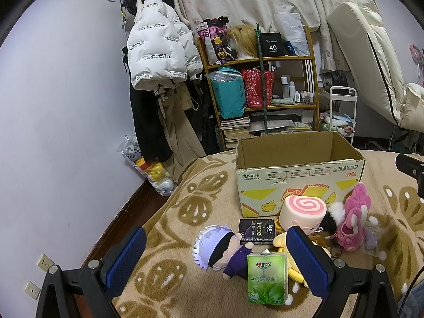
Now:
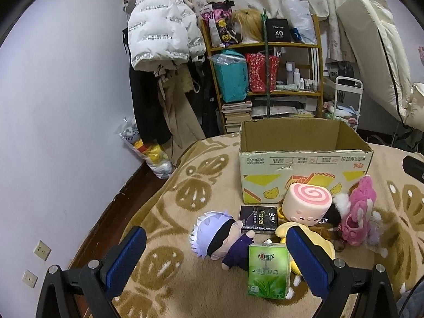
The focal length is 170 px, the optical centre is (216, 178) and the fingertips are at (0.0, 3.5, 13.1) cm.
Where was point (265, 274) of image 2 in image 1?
[264, 282]
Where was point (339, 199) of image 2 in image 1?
[334, 208]
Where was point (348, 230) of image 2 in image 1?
[343, 237]
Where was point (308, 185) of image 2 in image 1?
[303, 197]
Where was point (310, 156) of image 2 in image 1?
[302, 169]
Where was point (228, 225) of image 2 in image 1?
[227, 237]
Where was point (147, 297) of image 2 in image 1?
[152, 307]
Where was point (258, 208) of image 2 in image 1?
[256, 221]
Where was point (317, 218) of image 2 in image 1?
[313, 227]
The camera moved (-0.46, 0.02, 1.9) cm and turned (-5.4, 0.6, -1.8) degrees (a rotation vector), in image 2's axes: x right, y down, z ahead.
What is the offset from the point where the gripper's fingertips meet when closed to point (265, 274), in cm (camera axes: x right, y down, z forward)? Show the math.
Same point in image 1: (264, 282)
Lens distortion: too large to triangulate
Estimated depth ≈ 17.7 cm
Right of the camera ≈ 6.0 cm
Down from the camera ≈ 11.6 cm
From the fingertips = (right, down, depth) - fingertips = (6.0, 11.6, 17.7) - (0.0, 3.5, 13.1) = (6.0, 8.1, 4.6) cm
Between the fingers? no
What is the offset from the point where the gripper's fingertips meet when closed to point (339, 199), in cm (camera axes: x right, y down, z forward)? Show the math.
Same point in image 1: (334, 208)
Lens distortion: too large to triangulate
Estimated depth ≈ 23.4 cm
Right of the camera ≈ 21.1 cm
Down from the camera ≈ 3.6 cm
From the fingertips = (right, down, depth) - fingertips = (21.1, 3.6, 23.4) - (0.0, 3.5, 13.1) = (21.1, 0.1, 10.3) cm
Between the fingers? no
